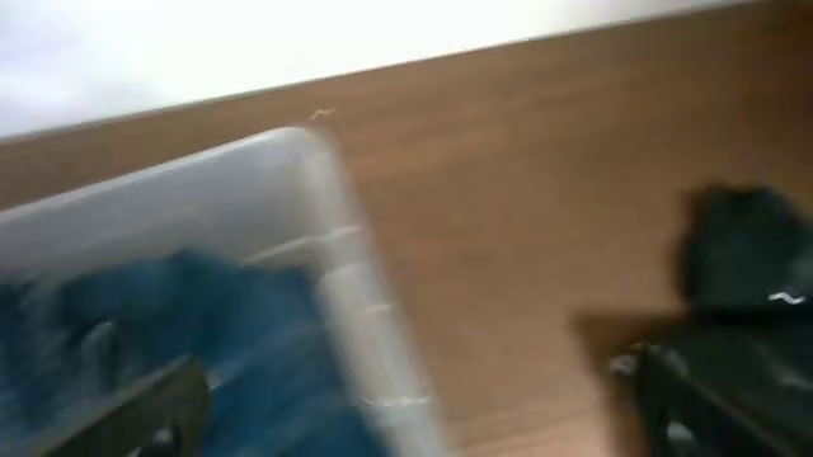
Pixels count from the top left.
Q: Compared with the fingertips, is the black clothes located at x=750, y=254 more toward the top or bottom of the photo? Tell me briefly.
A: The black clothes located at x=750, y=254 is nearer the top of the photo than the fingertips.
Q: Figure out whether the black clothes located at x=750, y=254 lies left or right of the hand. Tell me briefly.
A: Confirmed: right.
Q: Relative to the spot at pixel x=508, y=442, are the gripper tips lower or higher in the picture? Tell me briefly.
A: In the picture, the gripper tips appear higher than the spot at pixel x=508, y=442.
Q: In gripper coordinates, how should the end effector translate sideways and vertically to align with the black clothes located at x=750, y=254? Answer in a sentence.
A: The gripper should go 31 centimeters right and 10 centimeters down.
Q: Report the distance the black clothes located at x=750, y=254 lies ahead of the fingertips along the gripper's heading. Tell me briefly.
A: 25 centimeters forward.
